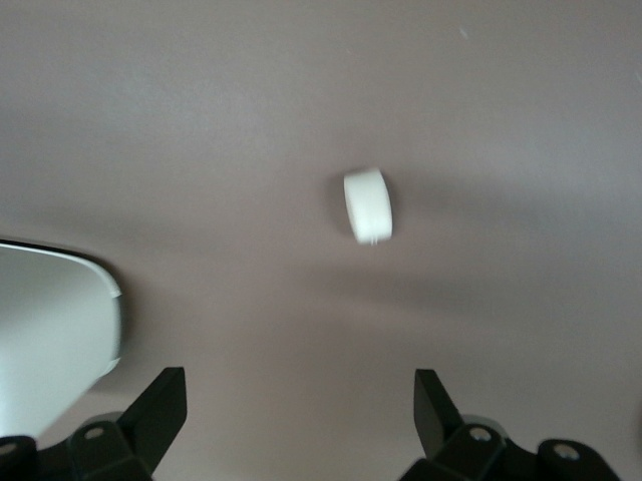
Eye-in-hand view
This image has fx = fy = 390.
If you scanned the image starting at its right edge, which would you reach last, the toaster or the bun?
the toaster
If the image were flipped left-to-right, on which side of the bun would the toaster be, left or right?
right
